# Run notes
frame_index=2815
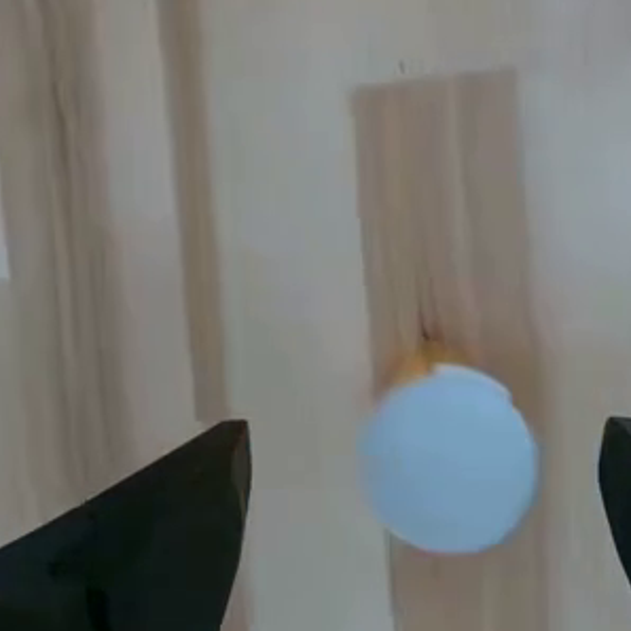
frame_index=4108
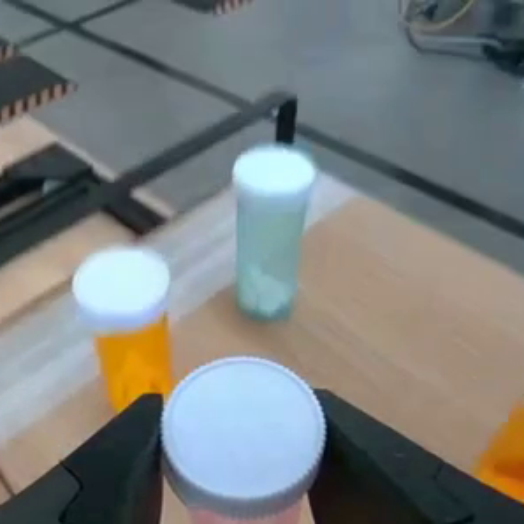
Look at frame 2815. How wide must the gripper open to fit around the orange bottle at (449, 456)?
2.6cm

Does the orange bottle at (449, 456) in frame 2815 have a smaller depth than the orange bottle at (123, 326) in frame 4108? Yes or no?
yes

